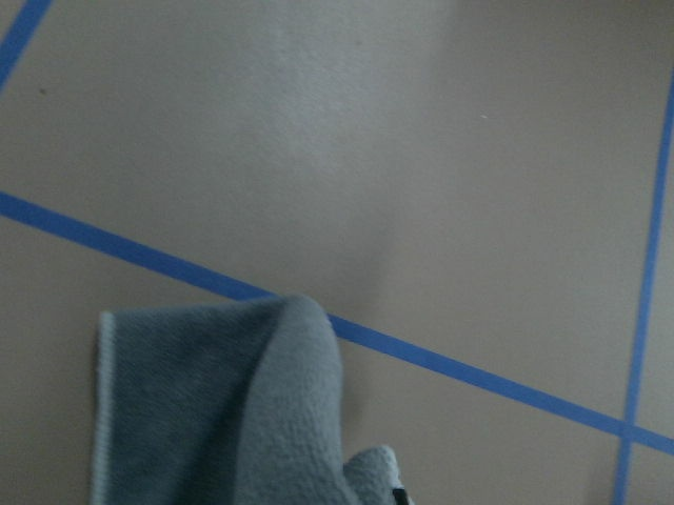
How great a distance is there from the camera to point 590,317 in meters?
0.309

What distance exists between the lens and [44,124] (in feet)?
0.755

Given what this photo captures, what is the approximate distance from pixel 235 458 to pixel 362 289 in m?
0.104

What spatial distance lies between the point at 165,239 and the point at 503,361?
199 mm

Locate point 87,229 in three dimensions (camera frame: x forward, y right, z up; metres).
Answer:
(0.227, -0.117, 0.010)

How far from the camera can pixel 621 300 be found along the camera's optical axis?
31.9 cm

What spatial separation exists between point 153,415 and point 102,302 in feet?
0.185

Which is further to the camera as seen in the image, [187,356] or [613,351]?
[613,351]

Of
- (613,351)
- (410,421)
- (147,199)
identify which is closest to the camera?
(147,199)

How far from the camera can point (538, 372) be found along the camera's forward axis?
0.289 m

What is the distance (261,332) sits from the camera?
23.6 cm

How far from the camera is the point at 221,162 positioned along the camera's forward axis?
0.830 feet

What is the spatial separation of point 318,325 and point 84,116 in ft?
0.499

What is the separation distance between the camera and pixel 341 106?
280mm

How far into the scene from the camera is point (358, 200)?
0.273 meters

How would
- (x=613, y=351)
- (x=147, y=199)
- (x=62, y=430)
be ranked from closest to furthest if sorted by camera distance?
(x=62, y=430) → (x=147, y=199) → (x=613, y=351)

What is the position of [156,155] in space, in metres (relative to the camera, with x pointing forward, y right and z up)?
(0.243, -0.091, 0.048)

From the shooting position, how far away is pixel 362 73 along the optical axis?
28.9 centimetres

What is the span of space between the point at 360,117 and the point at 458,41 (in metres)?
0.093

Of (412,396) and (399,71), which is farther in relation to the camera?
(399,71)

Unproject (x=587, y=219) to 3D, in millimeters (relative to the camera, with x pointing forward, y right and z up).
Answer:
(322, 165, 21)

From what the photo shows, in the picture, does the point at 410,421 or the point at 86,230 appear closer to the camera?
the point at 86,230

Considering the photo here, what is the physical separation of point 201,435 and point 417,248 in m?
0.149
